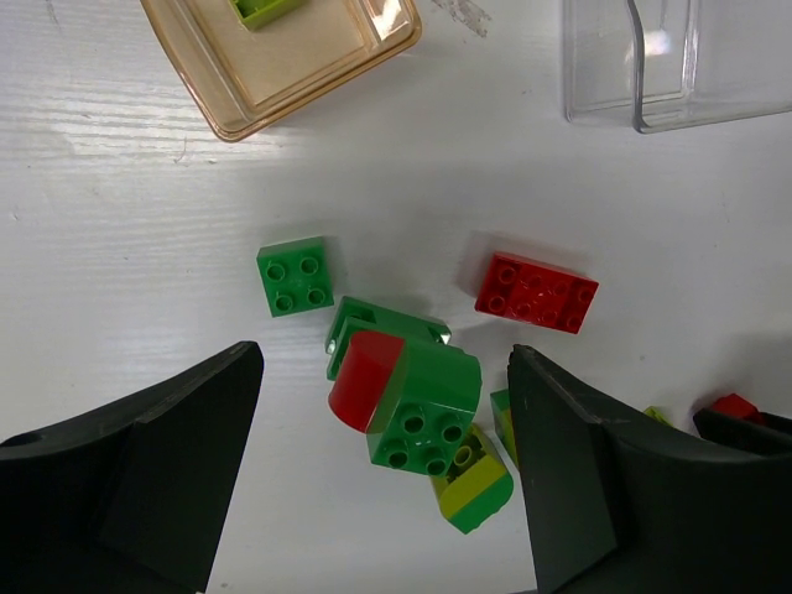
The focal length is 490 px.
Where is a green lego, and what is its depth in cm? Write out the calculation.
Pixel: (292, 269)
Edge pixels: (288, 242), (302, 311)
Apparent span = √((302 - 288)² + (311 - 242)²) = 70 px
Physical span ≈ 3.4 cm
Distance from the camera = focal length · physical span / apparent span = 490 · 3.4 / 70 = 23.8 cm
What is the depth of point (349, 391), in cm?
20.5
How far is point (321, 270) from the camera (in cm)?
23.6
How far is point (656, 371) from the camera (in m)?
0.315
